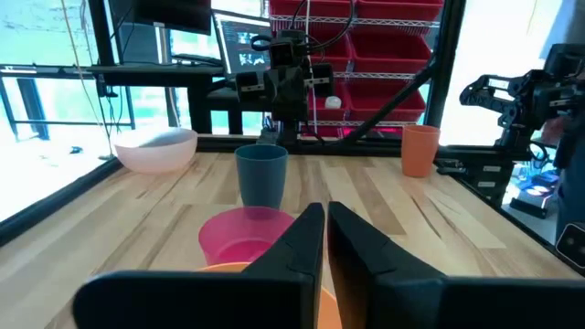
Which is the closer of the two, the point at (458, 15) or the point at (364, 217)?
The point at (364, 217).
Which is the closer of the two, the point at (210, 15) or the point at (226, 233)?
The point at (226, 233).
Which is the closer of the two, the point at (103, 37) or the point at (156, 198)?
The point at (156, 198).
Length of the straight line joining the point at (226, 233) and the point at (50, 66) in millimetres?
3662mm.
